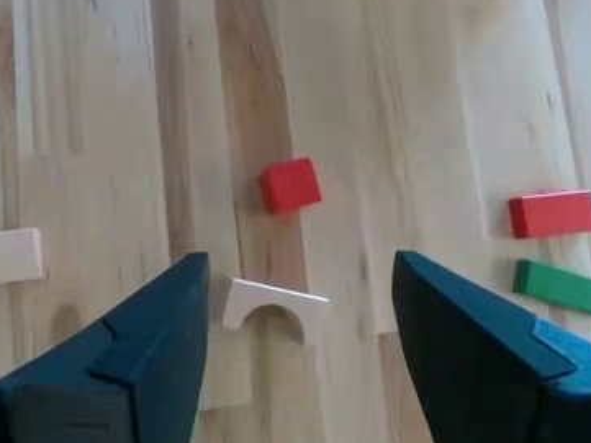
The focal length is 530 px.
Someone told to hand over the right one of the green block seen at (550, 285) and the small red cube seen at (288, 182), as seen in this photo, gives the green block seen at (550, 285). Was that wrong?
no
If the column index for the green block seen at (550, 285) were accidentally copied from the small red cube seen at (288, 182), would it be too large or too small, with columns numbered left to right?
too small
